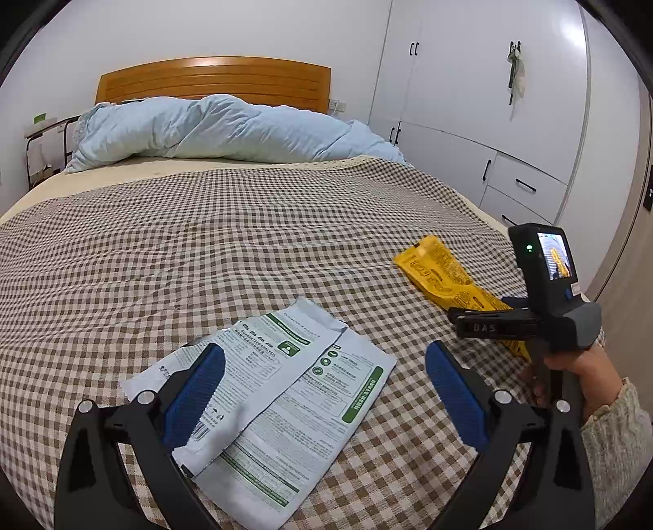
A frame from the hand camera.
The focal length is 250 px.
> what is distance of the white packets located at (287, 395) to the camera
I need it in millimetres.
149mm.
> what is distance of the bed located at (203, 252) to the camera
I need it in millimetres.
277mm.
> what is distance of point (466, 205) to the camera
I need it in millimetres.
635mm.
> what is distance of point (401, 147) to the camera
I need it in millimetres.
1598mm.
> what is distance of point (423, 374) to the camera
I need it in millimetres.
189mm.
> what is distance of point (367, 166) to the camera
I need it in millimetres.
732mm.
